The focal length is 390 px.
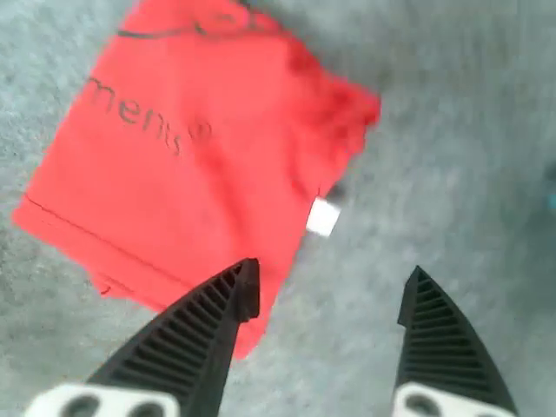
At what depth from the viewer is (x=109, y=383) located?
0.078 metres

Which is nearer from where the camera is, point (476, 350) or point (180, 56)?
point (476, 350)

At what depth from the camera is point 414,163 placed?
212mm

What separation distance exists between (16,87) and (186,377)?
224mm

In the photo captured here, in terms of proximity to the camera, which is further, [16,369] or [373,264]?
[16,369]

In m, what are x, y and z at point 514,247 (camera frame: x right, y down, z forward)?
(0.125, 0.021, 0.215)

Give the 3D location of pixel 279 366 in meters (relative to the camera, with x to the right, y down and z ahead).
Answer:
(-0.005, 0.097, 0.243)

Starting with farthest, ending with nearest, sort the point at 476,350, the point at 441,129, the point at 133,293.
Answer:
the point at 133,293, the point at 441,129, the point at 476,350

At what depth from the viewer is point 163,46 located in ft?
0.704

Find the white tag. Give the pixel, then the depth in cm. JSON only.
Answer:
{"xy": [321, 218], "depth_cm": 22.3}

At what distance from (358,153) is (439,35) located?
0.071m

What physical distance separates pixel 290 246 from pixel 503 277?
0.120 m

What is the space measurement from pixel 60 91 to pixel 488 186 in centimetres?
24.4

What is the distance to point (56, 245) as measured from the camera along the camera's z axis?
9.42 inches

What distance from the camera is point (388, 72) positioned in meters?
0.206

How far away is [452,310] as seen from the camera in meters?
0.103

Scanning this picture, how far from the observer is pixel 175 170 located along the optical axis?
0.737 feet

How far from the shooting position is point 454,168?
0.690 ft
